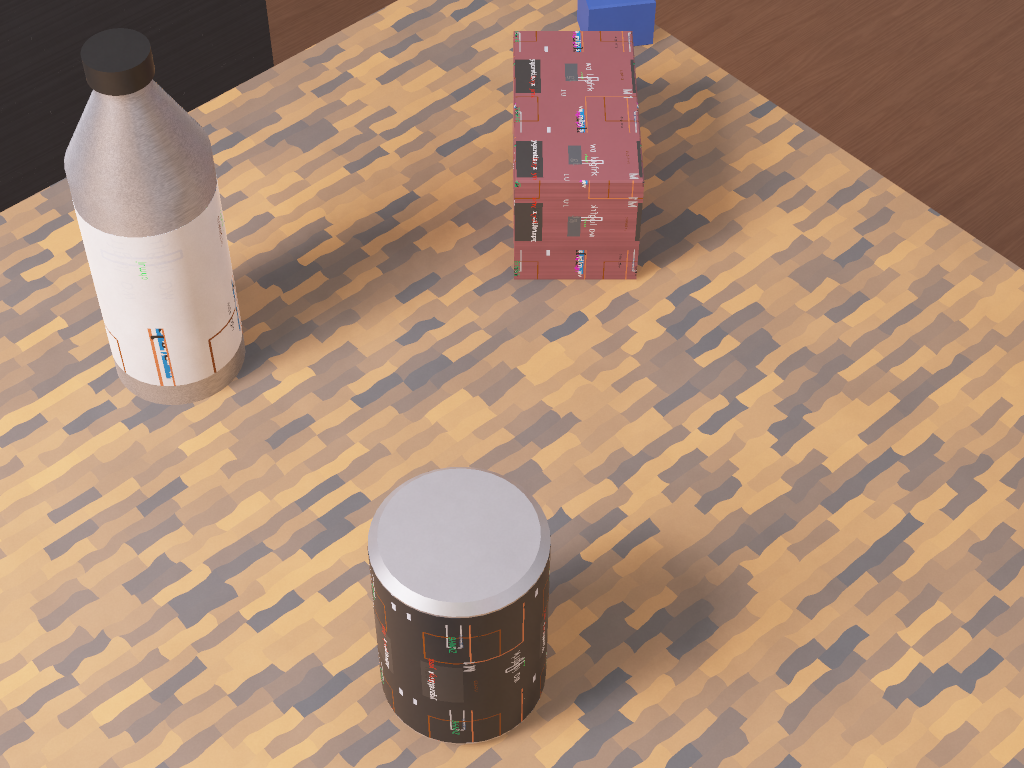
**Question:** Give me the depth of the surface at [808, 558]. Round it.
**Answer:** Around 83 cm.

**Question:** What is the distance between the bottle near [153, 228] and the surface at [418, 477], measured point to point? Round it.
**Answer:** Around 18 cm.

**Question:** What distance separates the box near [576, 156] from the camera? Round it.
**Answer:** Around 90 cm.

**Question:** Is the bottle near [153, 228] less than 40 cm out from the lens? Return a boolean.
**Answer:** False

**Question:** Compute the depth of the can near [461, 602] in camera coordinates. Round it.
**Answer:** Around 68 cm.

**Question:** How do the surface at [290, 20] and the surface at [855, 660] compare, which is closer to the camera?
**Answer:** The surface at [855, 660].

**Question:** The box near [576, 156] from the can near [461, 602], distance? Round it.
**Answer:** Around 30 cm.

